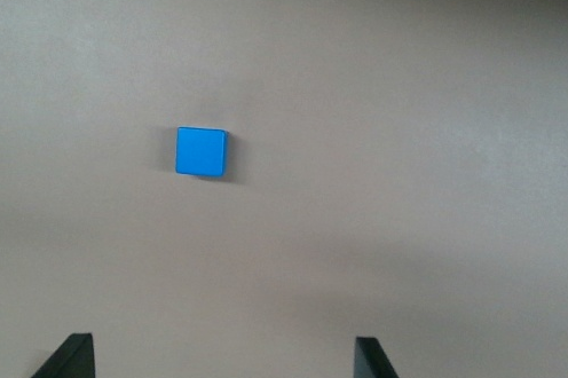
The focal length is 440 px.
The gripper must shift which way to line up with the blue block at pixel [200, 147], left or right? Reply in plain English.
Relative to the gripper, the blue block at pixel [200, 147] is on the left.
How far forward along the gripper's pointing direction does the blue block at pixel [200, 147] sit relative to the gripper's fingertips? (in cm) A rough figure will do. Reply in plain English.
The approach-axis offset between the TCP and the blue block at pixel [200, 147] is 31 centimeters.
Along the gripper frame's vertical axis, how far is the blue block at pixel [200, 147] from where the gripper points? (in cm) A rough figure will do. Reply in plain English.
The gripper's vertical error to the blue block at pixel [200, 147], expressed in its own frame, is 7 centimeters up.
